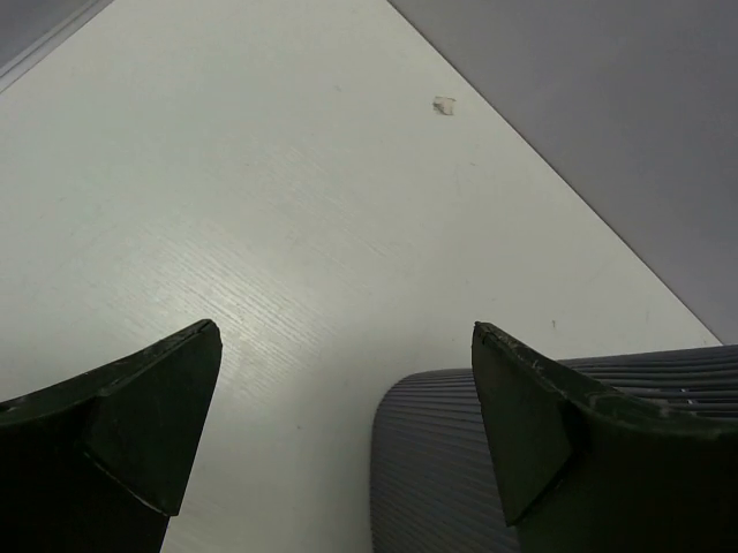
How far is the point at <81, 92> from where the picture was taken? -> About 32.4 cm.
Distance of the point at <375, 345> from the lens? -> About 39.7 cm.
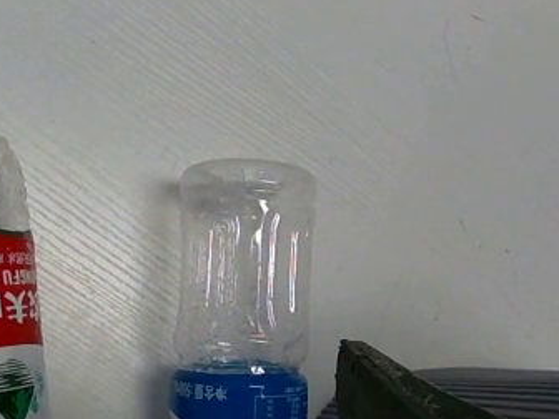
How far is the point at <461, 90> from where the picture was taken? -> About 42.8 cm.
Distance of the point at <345, 123> from the lens? -> About 38.7 cm.
